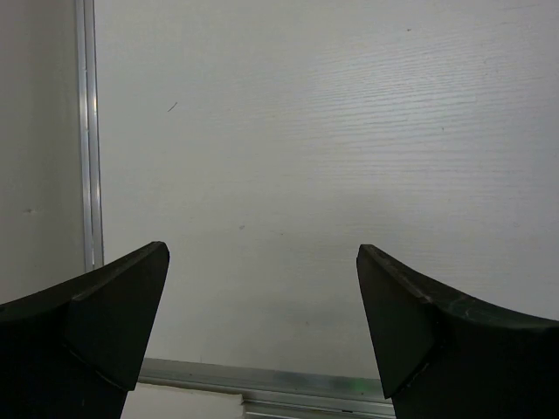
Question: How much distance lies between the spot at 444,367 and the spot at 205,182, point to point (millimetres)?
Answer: 278

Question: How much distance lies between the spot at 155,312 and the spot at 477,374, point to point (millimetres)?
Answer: 114

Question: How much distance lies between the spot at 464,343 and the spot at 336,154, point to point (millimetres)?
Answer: 241

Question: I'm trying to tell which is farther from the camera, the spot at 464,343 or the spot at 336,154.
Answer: spot at 336,154

